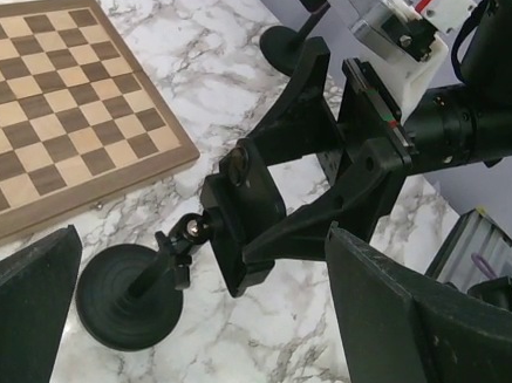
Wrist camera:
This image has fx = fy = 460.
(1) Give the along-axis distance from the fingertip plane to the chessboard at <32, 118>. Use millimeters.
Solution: 299
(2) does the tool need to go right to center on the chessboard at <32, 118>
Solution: No.
